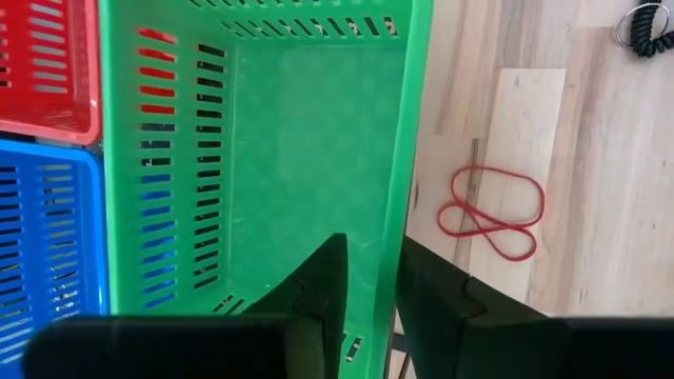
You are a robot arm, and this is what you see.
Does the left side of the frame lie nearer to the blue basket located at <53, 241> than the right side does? yes
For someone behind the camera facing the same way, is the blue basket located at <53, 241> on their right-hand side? no
